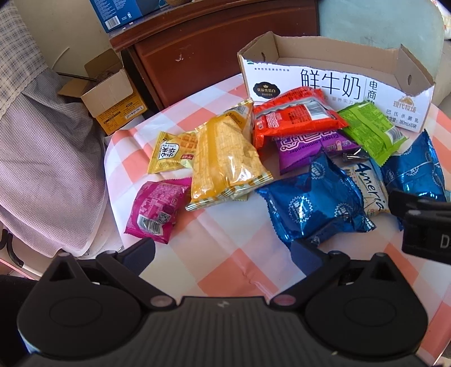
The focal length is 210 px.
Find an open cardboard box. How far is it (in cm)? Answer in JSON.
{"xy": [110, 93], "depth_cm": 39.2}
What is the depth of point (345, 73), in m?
0.20
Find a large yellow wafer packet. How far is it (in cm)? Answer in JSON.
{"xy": [225, 161], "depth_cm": 18.1}
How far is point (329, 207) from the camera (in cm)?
13.7
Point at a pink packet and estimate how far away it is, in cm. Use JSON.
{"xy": [158, 209], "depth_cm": 20.1}
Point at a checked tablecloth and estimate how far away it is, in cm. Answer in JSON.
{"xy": [225, 254], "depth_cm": 19.4}
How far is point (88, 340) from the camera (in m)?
0.04
